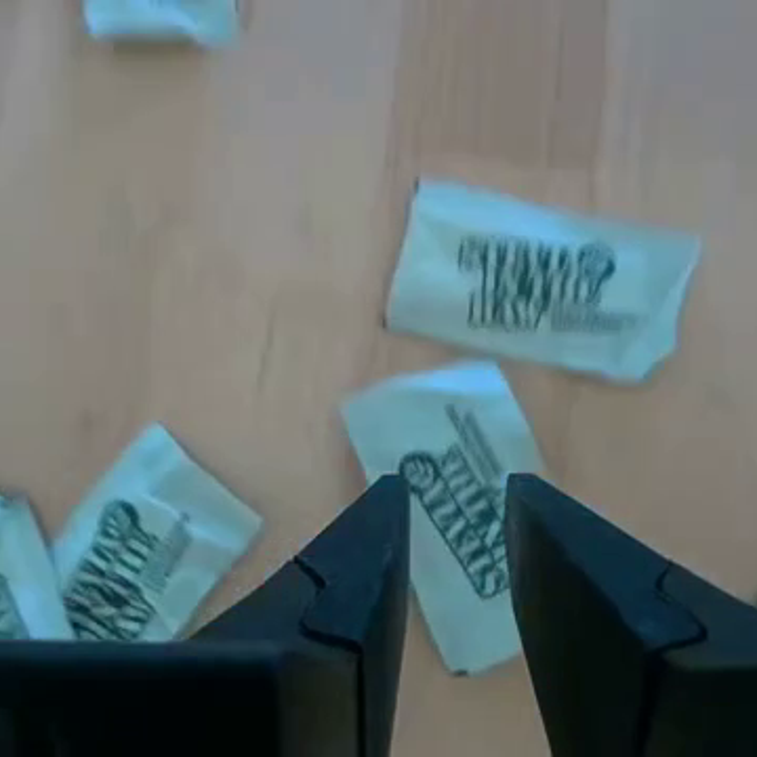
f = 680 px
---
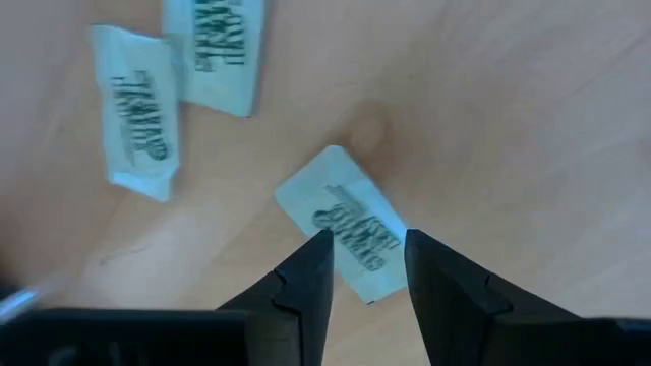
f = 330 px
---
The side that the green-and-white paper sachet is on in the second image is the left.
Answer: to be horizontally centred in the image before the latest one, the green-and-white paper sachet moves left.
